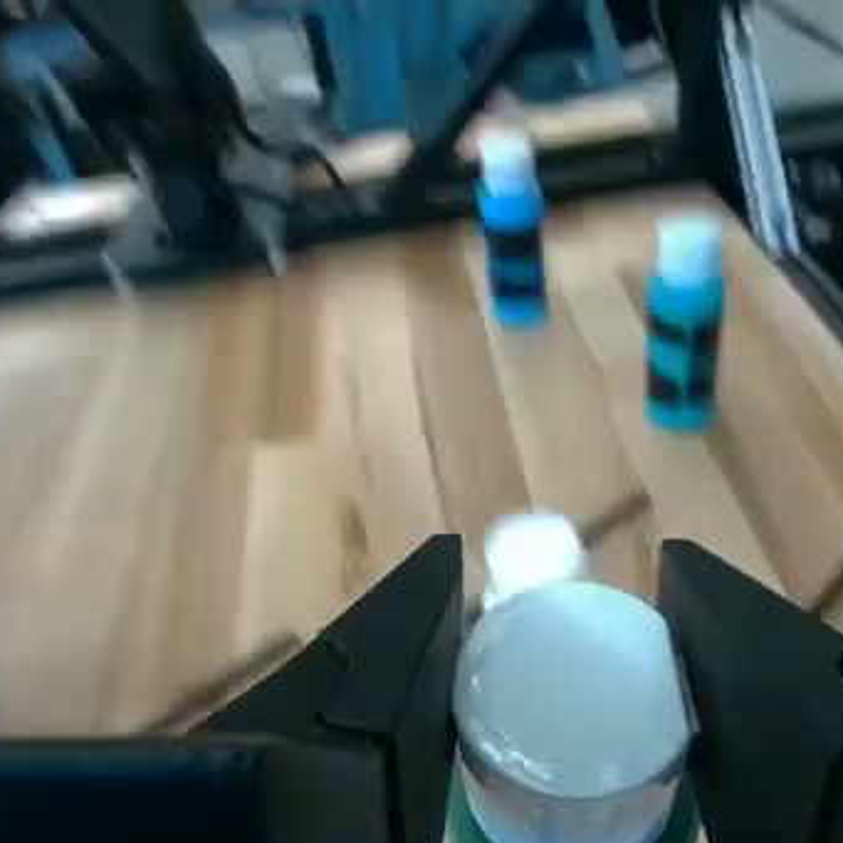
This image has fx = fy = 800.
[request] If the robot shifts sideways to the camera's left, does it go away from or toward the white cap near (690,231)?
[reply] away from
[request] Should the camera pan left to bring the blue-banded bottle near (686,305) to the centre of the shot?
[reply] no
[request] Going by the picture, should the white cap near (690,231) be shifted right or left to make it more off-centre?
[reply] right
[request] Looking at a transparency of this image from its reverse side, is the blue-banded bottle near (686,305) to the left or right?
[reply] left
